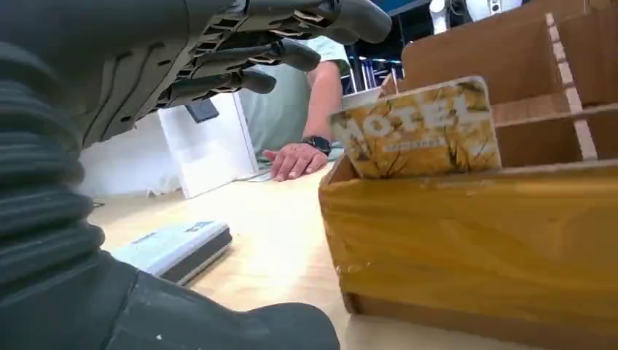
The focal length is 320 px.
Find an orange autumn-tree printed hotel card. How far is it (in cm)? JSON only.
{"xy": [419, 134], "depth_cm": 11.0}
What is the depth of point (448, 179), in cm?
11.4
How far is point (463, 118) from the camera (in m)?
0.100
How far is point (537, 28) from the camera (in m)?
0.217
